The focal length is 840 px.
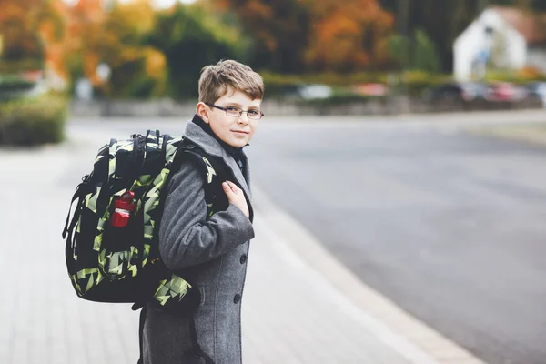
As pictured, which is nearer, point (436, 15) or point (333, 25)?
point (333, 25)

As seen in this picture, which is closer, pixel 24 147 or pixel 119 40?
pixel 24 147

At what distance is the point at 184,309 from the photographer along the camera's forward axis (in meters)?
2.79

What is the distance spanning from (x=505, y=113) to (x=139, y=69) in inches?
720

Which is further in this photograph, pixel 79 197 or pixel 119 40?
pixel 119 40

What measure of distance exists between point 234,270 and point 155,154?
480mm

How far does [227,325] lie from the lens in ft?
9.44

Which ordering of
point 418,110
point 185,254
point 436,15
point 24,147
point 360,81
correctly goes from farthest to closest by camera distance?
1. point 436,15
2. point 360,81
3. point 418,110
4. point 24,147
5. point 185,254

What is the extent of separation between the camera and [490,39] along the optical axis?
2231 inches

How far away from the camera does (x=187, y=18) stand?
4125 cm

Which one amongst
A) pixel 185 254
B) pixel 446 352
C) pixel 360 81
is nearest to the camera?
pixel 185 254

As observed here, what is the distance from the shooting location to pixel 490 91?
141 feet

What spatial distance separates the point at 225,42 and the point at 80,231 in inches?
1544

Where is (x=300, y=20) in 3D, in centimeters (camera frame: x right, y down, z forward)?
(180, -1048, 5472)

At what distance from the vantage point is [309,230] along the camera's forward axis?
33.3ft

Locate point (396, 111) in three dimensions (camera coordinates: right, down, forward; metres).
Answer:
(5.87, -3.35, 40.12)

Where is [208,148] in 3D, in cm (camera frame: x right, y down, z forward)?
(-21, -11, 279)

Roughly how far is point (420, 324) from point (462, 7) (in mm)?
64326

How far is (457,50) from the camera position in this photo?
72.6m

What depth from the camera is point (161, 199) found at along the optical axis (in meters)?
2.71

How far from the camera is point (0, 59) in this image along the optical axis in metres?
54.3

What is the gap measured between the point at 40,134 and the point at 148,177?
1963 centimetres

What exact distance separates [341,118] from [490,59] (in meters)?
23.0
